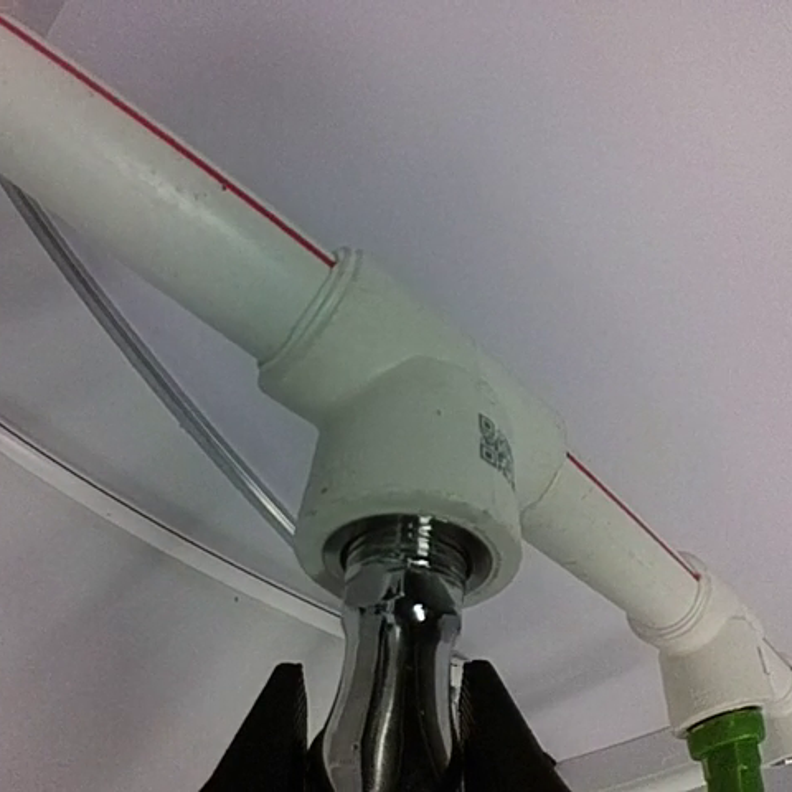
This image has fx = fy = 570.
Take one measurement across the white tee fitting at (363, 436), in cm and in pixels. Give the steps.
True span ≈ 5.3 cm
Edges: (267, 361), (518, 557)
Span in the image = √((518 − 267)² + (557 − 361)²) = 318 px
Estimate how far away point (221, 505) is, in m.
0.546
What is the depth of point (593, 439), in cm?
48.1
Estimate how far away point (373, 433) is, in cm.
8.8
